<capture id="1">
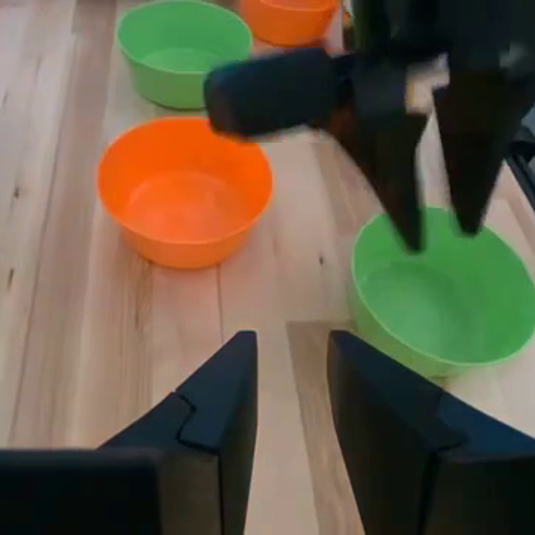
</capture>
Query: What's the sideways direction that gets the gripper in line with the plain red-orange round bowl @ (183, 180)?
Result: left
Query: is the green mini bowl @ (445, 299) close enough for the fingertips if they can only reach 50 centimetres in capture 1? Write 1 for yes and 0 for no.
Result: 1
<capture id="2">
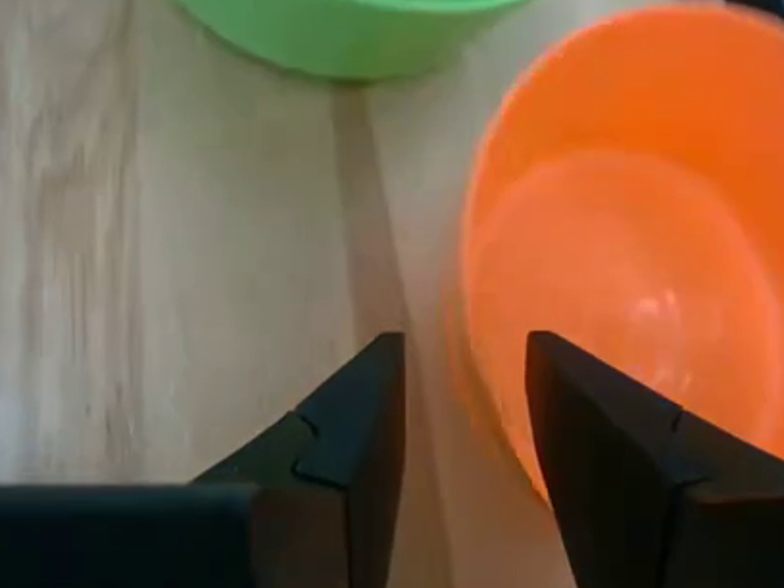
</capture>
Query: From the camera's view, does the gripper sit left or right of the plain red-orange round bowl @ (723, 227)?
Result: left
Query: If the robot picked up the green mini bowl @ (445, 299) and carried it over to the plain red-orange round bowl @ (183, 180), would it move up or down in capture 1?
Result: up
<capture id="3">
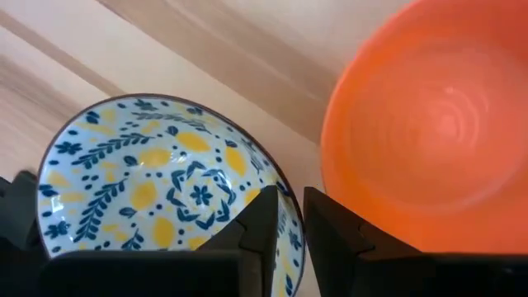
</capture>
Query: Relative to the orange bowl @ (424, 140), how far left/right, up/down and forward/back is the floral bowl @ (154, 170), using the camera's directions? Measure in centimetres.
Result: left by 14.5; down by 1.6; forward by 1.1
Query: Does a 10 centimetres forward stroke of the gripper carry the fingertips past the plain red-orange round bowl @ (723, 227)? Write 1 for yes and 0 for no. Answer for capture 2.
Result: 1
